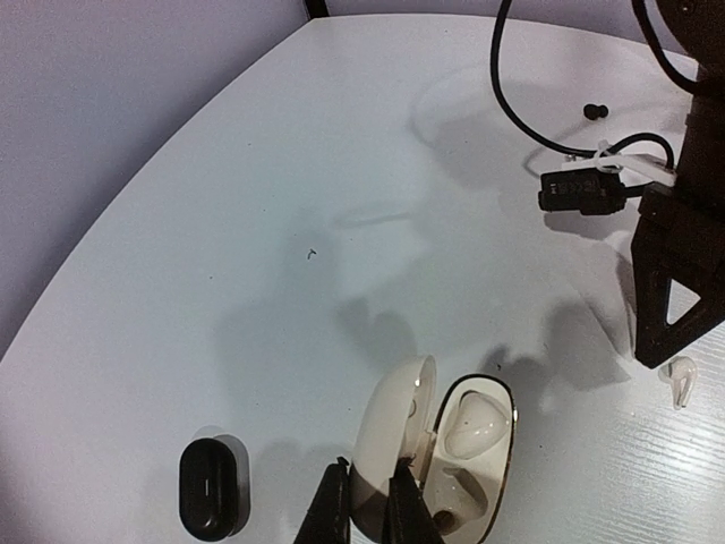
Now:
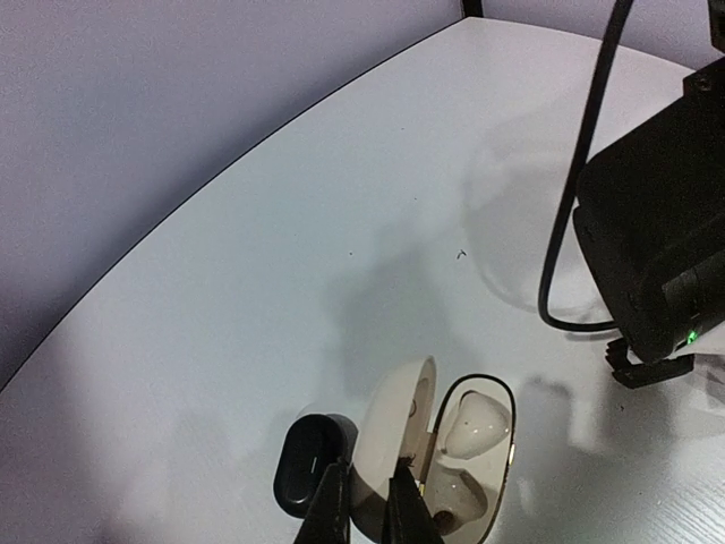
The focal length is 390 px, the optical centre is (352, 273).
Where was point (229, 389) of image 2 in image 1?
[129, 431]
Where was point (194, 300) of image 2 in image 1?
[86, 353]
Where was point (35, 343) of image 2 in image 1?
out of view
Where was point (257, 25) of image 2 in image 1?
[107, 68]
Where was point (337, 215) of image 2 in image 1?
[199, 242]
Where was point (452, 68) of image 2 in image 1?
[301, 72]
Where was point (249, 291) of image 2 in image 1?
[131, 333]
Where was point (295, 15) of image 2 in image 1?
[142, 51]
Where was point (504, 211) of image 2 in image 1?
[355, 202]
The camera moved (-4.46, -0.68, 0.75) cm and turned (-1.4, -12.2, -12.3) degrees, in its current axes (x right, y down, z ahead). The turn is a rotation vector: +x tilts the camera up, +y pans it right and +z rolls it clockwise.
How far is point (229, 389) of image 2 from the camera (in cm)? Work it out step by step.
Same point in image 1: (129, 431)
Lens distortion: too large to triangulate
Depth ≈ 28.6 cm
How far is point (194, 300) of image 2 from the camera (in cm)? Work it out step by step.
Same point in image 1: (86, 353)
Lens distortion: too large to triangulate
Depth ≈ 35.7 cm
